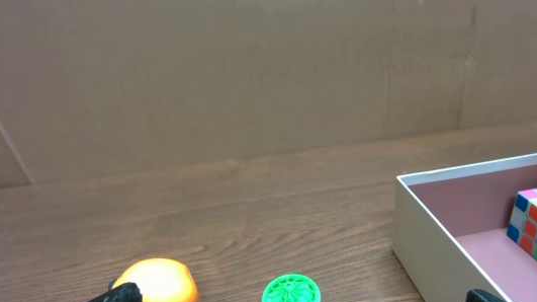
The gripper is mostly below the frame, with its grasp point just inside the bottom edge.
How much lateral travel brings the tool tip in line with the box @ (459, 256), in centimetres? Digits only. Use signs: + is right.
10.5
Along the gripper's pointing direction, would the box @ (459, 256) lie beyond a 20 centimeters advance? (Y/N)
N
How far forward, along the gripper's axis, is the green cap @ (290, 294) from the tips of the jaws, in centimetres? Digits only.
14.3
How far must the arm move sideways so the gripper is aligned with the green cap @ (290, 294), in centimetres? Digits only. Positive means right.
-1.2
